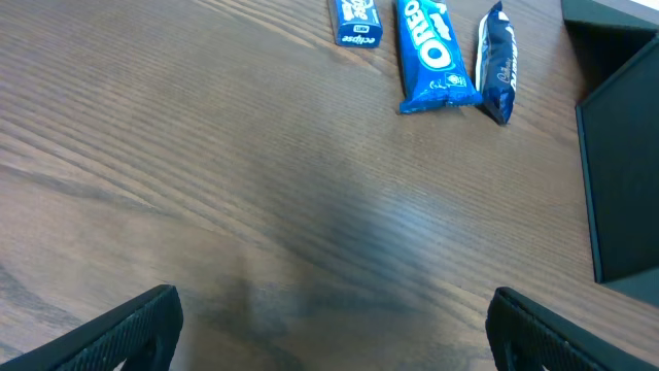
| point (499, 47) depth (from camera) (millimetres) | 300 |
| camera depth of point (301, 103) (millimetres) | 253 |
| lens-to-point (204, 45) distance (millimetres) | 266 |
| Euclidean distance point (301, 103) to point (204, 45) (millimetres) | 94 |
